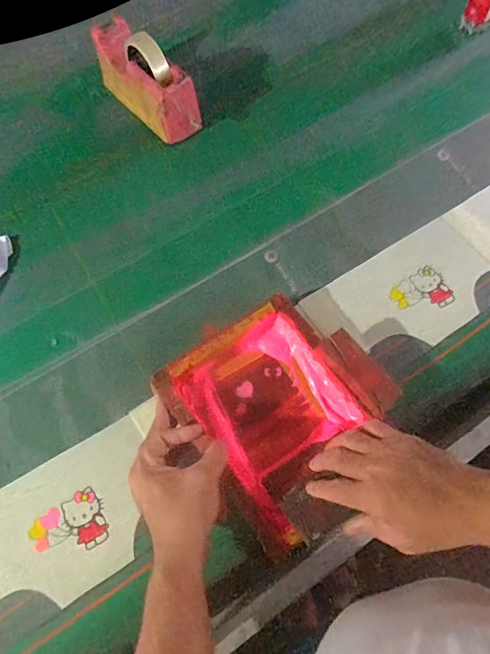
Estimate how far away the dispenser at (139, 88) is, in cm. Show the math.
Opposite edges: (94, 26), (196, 133)
True size ≈ 24.1 cm
Size in the image = √((196 − 94)² + (133 − 26)²) = 148 px
Focal length ≈ 430 px
Depth = focal length × true size / size in the image = 430 × 24.1 / 148 = 70.0 cm
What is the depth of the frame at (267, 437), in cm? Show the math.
Opposite edges: (213, 334), (344, 520)
True size ≈ 27.5 cm
Size in the image = √((344 − 213)² + (520 − 334)²) = 228 px
Depth = focal length × true size / size in the image = 430 × 27.5 / 228 = 51.9 cm
